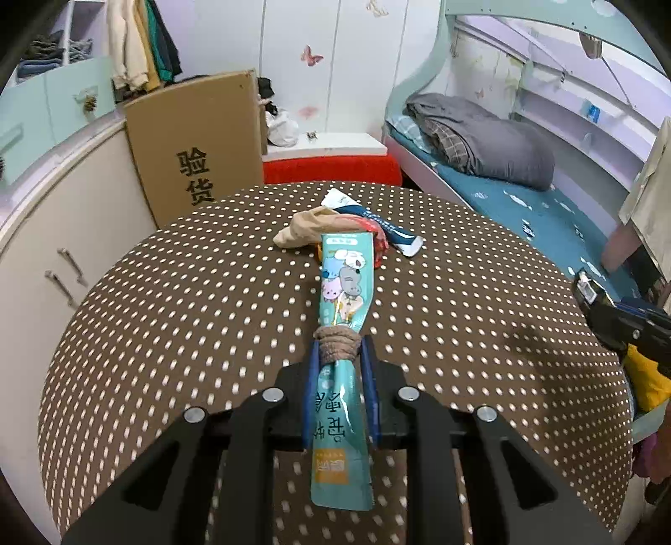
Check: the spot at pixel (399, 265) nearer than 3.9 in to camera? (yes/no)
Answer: no
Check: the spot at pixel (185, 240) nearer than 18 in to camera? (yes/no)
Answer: yes
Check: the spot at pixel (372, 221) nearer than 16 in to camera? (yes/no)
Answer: yes
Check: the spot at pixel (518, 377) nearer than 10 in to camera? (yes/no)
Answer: yes
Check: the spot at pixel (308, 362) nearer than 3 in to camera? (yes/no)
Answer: no
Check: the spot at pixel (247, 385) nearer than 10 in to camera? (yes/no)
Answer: yes
